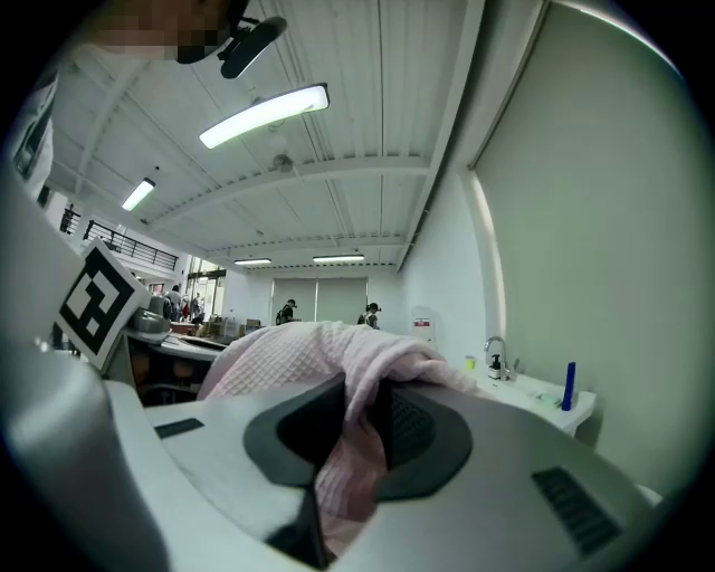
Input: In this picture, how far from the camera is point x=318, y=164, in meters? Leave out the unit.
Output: 1.638
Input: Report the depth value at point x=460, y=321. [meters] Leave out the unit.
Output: 1.407
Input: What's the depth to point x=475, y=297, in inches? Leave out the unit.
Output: 46.4
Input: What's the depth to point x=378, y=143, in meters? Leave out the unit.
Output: 1.437
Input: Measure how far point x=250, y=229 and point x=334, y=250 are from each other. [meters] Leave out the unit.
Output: 1.969
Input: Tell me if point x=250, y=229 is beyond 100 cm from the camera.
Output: Yes
